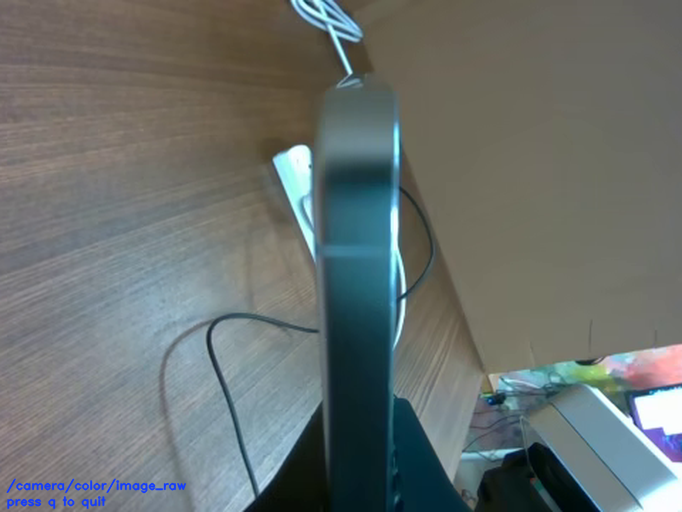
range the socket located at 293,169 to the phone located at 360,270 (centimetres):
48.9
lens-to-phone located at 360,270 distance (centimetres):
5.7
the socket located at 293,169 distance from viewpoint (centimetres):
53.2
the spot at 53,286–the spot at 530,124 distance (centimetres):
74.5
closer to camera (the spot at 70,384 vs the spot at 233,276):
spot at 70,384
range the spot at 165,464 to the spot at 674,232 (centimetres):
83.1
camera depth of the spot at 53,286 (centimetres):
31.7
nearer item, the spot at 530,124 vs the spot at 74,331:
spot at 74,331
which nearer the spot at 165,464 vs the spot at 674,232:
spot at 165,464
